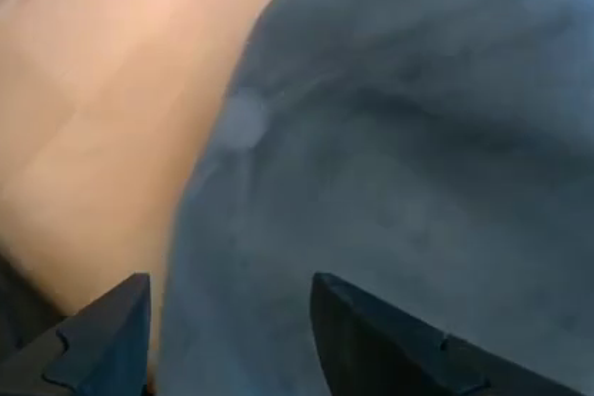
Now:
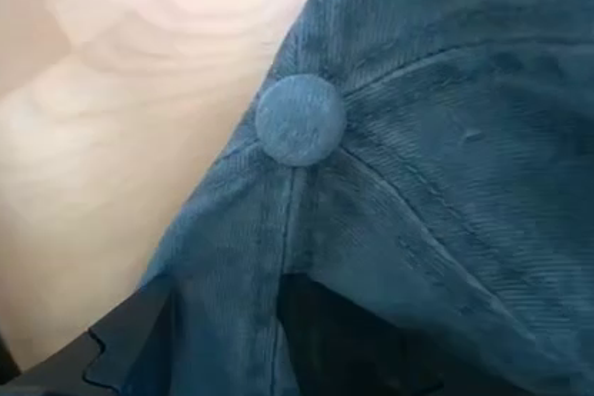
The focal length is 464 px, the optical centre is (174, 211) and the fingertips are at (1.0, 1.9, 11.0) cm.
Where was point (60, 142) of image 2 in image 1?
[82, 172]
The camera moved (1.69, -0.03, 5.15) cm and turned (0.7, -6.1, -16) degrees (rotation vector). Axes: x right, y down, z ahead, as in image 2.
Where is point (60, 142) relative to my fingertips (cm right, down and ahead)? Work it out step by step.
In image 1: (82, 172)
Lens distortion: small
Without the rotation = (82, 172) rotated by (-0.7, 6.1, 16) degrees = (145, 161)
Shift in x = 145 - 60 = 85 px
Pixels from centre = 145 - 174 = -29 px
Depth = (focal length * move right - pixels from centre * move ahead) / shift = (464 * 1.69 - (-29) * 5.15) / 85 = (784.16 - (-149.35)) / 85 = 933.51 / 85 = 11.0 cm
Right of the camera = (x - centre x) * depth / focal length = (60 - 174) * 11.0 / 464 = -2.7 cm
Down from the camera = (y - centre y) * depth / focal length = (142 - 211) * 11.0 / 464 = -1.6 cm
From the fingertips = (right, down, depth) - fingertips = (-2.7, -1.6, 11.0) - (1.0, 1.9, 11.0) = (-3.7, -3.5, 0.0) cm
Would closing now pinch that exact spot? no
